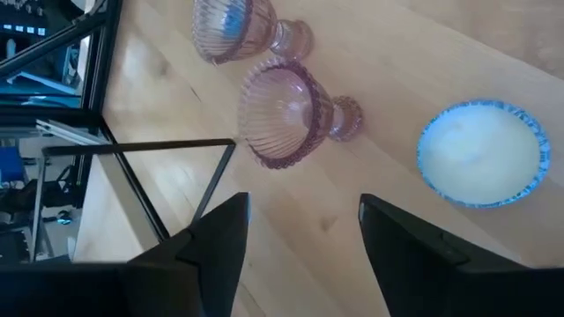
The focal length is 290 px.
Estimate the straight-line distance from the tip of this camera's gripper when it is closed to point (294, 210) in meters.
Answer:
0.183

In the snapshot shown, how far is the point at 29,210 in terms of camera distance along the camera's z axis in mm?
675

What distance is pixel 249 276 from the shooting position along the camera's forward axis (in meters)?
0.342

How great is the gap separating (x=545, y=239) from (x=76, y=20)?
68.3 centimetres

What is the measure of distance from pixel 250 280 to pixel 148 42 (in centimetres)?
39.7

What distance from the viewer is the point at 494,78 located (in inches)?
6.91

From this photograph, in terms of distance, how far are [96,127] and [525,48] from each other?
719 millimetres

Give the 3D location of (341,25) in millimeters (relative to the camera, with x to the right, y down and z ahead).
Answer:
(51, -112, 240)

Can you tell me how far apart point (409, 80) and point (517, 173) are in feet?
0.306

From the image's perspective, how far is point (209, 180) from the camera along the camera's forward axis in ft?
1.251

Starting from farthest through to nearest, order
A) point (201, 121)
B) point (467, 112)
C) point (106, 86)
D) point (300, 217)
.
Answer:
point (106, 86), point (201, 121), point (300, 217), point (467, 112)

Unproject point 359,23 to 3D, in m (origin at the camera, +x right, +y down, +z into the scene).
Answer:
(0.064, -0.108, 0.229)

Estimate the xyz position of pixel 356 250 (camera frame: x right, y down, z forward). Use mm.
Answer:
(66, 80, 247)

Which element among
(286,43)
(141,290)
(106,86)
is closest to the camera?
(141,290)

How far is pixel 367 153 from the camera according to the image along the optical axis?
23.4 cm

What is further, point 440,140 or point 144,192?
point 144,192

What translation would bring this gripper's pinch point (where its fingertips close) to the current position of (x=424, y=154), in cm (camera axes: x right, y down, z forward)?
(7.7, -2.0, 6.5)

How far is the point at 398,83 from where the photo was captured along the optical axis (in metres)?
0.213

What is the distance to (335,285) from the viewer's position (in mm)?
264

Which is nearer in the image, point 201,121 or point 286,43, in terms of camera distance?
point 286,43

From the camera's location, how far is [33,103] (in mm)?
553

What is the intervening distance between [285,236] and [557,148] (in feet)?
0.734

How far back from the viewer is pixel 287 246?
29.8 cm

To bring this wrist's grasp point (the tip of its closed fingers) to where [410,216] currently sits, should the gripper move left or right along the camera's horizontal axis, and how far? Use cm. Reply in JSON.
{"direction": "right", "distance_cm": 2.8}

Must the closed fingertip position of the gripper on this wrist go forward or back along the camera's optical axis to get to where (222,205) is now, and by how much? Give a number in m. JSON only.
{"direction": "back", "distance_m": 0.017}

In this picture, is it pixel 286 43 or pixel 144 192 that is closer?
pixel 286 43

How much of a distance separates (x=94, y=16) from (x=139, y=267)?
62.5 centimetres
